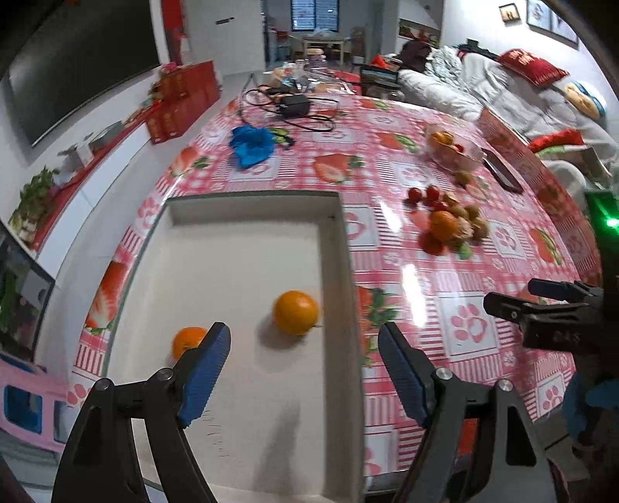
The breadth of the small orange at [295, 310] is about 34 mm.
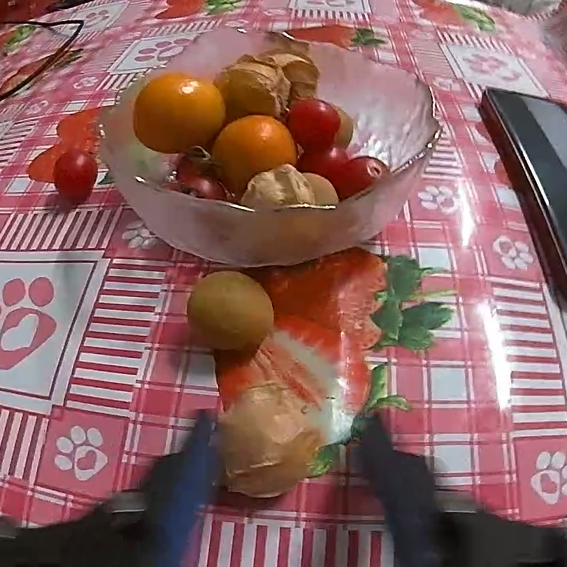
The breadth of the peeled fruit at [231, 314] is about 26 mm.
